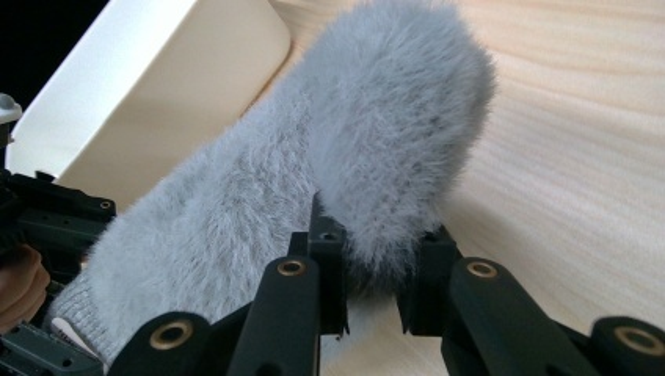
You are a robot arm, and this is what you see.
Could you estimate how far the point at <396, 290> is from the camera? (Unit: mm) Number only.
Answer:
85
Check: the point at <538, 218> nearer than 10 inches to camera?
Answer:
yes
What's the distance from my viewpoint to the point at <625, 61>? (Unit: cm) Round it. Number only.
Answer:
17
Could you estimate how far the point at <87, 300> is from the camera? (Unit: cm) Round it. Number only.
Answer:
17
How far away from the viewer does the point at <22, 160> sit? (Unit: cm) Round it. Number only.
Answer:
37
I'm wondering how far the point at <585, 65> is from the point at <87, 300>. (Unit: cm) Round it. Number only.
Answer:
28
